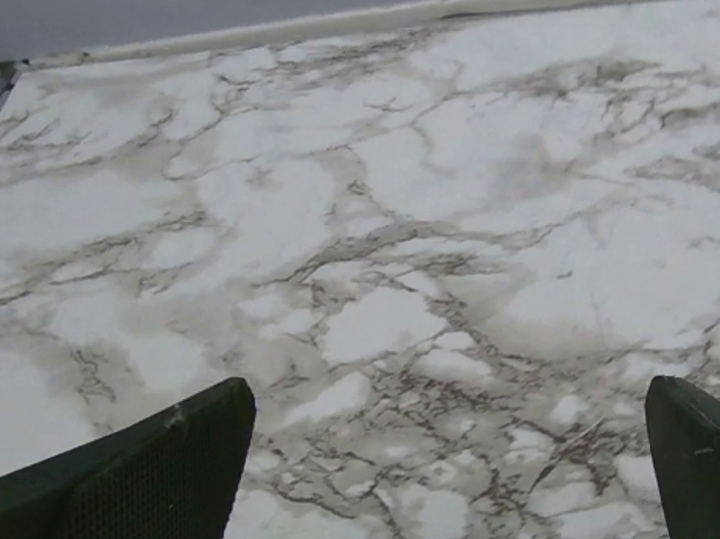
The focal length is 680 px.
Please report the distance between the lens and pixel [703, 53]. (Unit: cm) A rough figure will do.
40cm
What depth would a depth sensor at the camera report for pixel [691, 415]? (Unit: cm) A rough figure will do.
11cm
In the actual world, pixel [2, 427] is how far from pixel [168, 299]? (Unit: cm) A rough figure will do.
9cm
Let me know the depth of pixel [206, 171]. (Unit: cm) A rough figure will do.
42cm
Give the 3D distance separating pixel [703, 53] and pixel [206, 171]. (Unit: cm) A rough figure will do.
31cm
